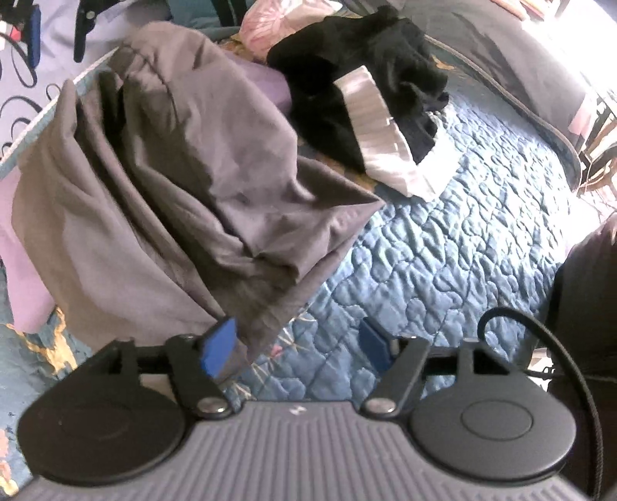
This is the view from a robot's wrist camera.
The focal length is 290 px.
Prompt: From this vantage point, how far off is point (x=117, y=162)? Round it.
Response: 17 centimetres

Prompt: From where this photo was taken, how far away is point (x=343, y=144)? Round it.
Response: 26 centimetres

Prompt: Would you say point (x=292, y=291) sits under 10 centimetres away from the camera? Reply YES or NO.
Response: NO

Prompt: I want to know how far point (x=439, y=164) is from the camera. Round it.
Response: 26 centimetres

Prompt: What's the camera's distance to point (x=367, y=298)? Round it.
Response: 22 centimetres

